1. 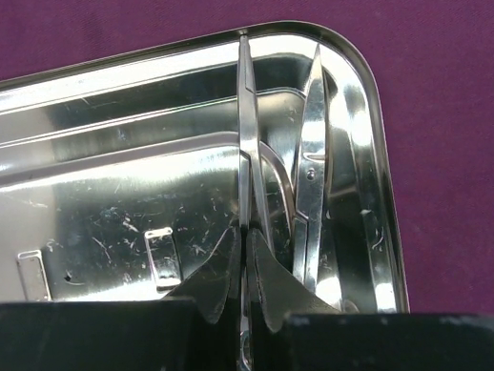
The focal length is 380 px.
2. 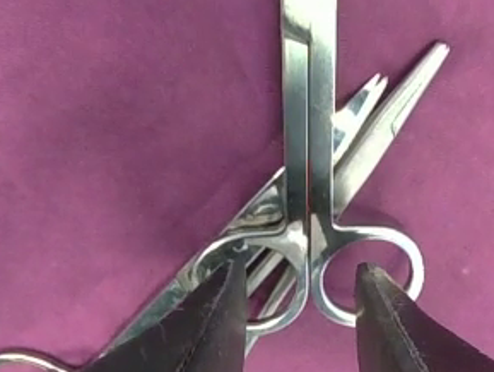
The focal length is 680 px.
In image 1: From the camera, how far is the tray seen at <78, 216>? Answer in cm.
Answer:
It's about 16 cm away.
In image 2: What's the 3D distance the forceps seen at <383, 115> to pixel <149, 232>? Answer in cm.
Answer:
Estimated: 6 cm.
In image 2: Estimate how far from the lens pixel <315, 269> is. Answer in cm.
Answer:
16 cm from the camera.
